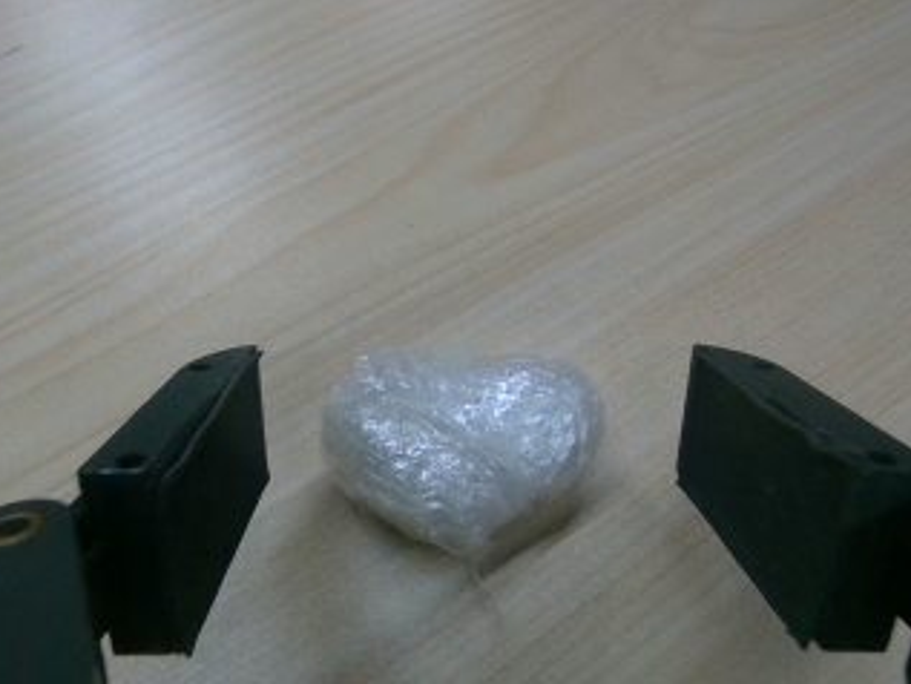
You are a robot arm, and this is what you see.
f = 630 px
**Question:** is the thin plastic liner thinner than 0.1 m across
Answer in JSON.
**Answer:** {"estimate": true}

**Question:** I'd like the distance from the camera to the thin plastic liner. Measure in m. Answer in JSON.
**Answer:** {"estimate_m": 0.102}

